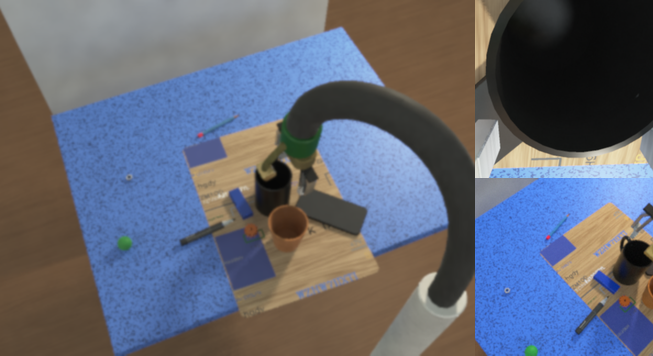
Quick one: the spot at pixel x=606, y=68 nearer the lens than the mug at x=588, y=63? Yes.
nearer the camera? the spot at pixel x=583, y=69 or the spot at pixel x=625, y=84 The spot at pixel x=625, y=84.
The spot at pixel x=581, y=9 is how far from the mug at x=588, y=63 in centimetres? 4.3 cm.
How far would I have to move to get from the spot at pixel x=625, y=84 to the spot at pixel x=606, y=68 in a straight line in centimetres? 2.7 cm.
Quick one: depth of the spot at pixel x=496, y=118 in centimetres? 18.5 cm.
